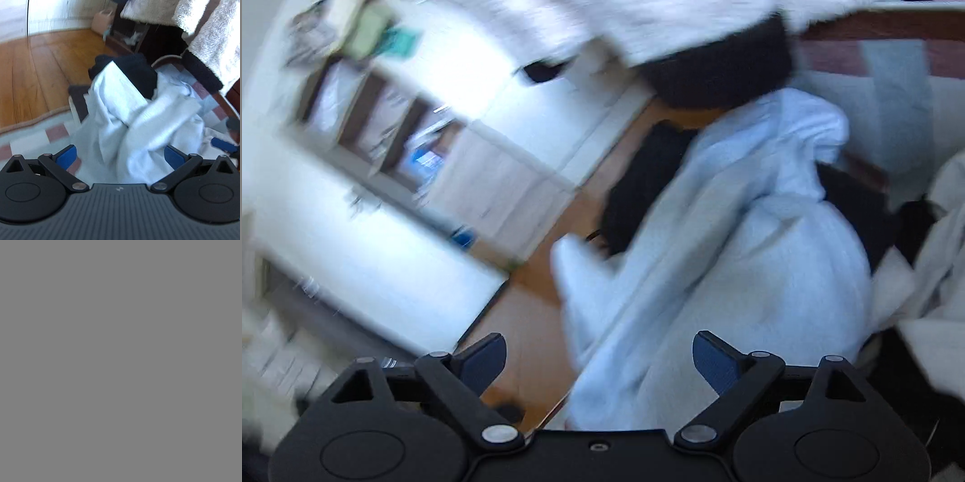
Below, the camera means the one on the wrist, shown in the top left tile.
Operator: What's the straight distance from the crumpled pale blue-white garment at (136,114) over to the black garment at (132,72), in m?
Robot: 0.177
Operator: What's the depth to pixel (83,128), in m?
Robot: 0.347
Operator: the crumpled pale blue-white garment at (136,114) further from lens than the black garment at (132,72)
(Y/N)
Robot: N
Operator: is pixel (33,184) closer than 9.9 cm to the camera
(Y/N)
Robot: Y
